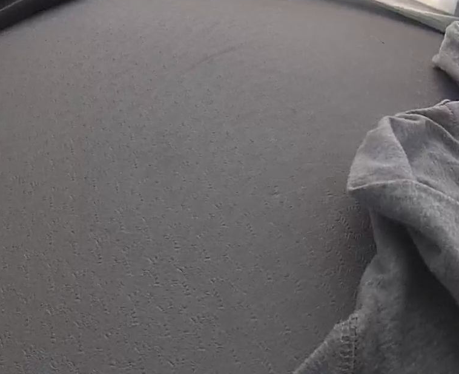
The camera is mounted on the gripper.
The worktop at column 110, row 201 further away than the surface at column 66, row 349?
Yep.
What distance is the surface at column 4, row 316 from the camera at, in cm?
16.3 cm from the camera.
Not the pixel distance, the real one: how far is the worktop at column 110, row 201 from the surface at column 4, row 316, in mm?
My estimate is 74 mm.
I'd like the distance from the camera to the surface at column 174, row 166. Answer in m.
0.228 m or so.
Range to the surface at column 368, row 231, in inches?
It's roughly 7.9 in from the lens.
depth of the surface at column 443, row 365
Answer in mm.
I'd say 140 mm.
